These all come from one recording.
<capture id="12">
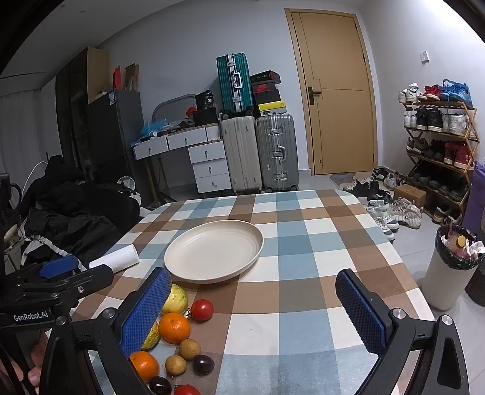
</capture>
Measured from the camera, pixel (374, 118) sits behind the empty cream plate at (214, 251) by 1949 mm.
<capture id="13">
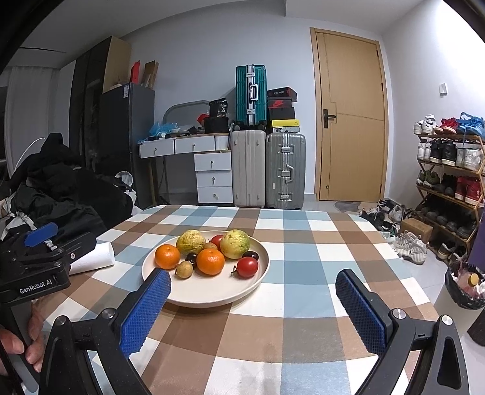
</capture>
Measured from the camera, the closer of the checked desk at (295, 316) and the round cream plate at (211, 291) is the checked desk.
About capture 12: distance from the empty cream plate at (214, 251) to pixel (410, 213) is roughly 1417 mm
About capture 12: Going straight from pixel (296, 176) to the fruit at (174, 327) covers 1985 mm.
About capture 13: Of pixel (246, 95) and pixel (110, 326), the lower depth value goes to pixel (110, 326).
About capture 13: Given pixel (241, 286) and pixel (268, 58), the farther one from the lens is pixel (268, 58).
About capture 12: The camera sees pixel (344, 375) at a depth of 132 mm.
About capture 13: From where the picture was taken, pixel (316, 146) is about 2497 mm away.
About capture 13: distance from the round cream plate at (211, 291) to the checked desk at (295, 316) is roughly 123 mm
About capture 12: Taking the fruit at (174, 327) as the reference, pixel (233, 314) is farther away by 47 mm.
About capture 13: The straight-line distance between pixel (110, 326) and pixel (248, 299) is 224 mm.
